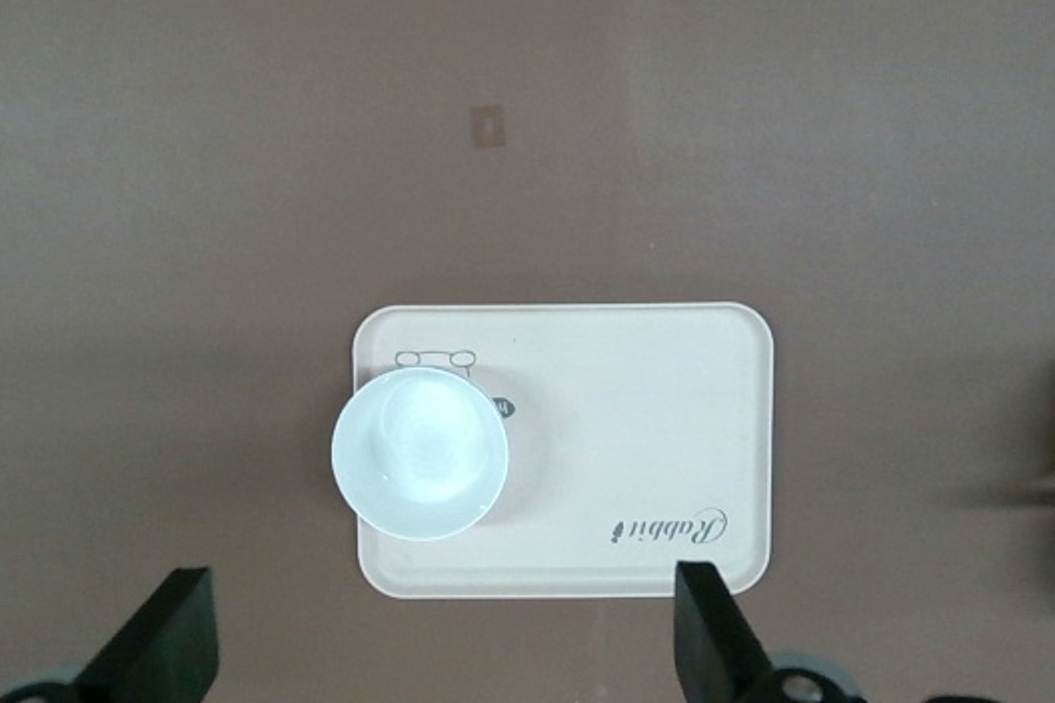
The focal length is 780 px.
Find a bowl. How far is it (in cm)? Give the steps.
Position in the image: (422, 456)
Edges: (332, 454), (508, 454)
Span in the image = 508 − 332 = 176 px
Actual span ≈ 12.0 cm
Distance = focal length × actual span / span in the image = 780 × 12.0 / 176 = 53.2 cm
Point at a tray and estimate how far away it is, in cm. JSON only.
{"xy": [652, 398], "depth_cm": 57.1}
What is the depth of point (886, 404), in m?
0.57
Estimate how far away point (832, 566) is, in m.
0.58
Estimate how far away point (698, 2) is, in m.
0.55
